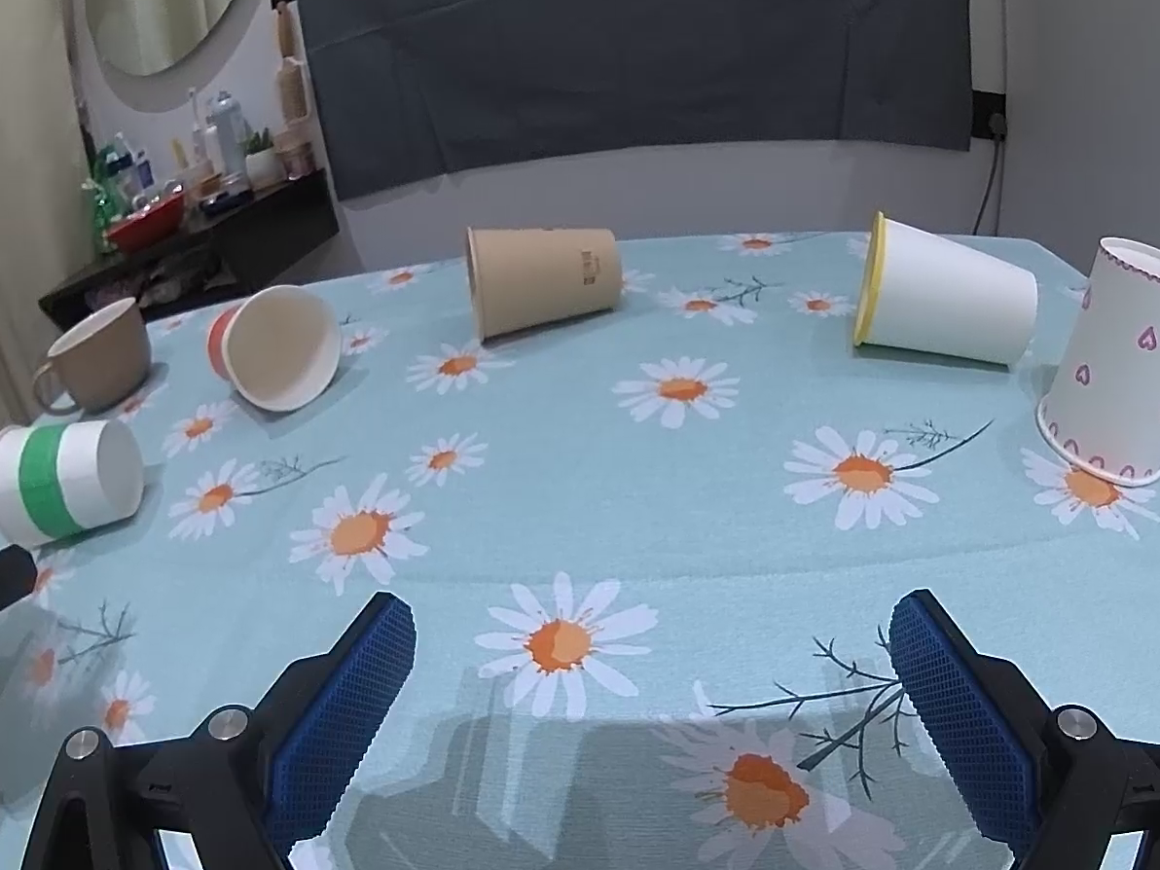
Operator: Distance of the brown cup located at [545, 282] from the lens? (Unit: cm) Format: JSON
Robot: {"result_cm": 33.0}
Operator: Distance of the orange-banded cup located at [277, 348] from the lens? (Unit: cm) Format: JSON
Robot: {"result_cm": 30.0}
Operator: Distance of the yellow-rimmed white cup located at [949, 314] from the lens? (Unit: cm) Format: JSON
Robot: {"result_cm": 26.4}
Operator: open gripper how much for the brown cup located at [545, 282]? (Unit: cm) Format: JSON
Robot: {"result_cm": 5.8}
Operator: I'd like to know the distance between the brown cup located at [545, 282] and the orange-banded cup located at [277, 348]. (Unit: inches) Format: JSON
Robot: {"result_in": 6.5}
